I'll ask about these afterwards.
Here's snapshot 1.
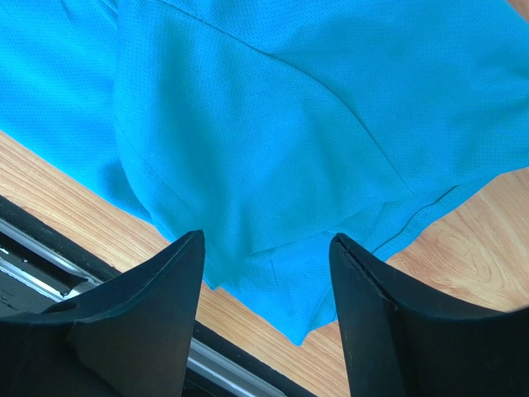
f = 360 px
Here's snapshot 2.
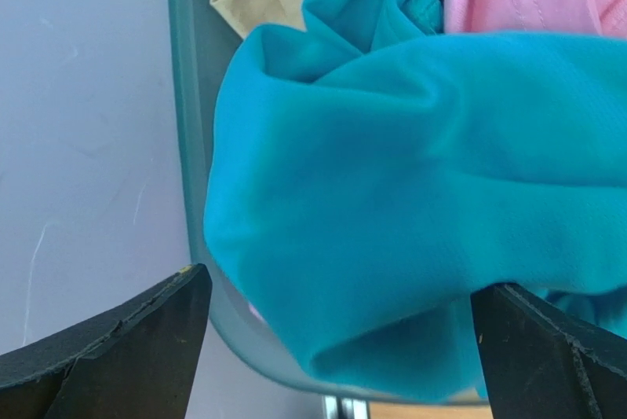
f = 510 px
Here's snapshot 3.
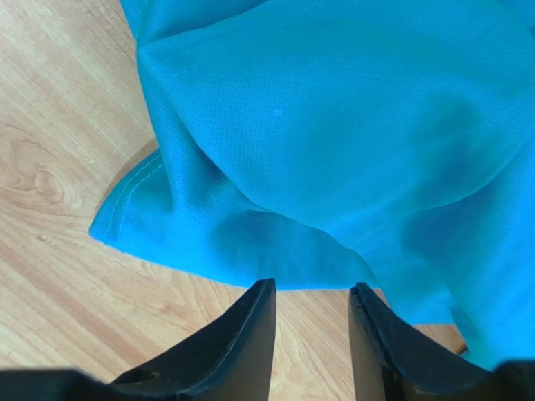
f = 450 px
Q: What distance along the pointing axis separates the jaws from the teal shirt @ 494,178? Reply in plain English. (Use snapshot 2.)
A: 23 millimeters in the pointing direction.
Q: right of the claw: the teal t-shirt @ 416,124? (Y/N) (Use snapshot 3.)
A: Y
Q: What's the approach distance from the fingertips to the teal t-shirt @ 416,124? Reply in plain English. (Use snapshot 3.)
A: 50 millimeters in the pointing direction.
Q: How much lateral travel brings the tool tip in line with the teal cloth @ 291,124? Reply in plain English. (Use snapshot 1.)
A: It comes to 13 millimeters right.
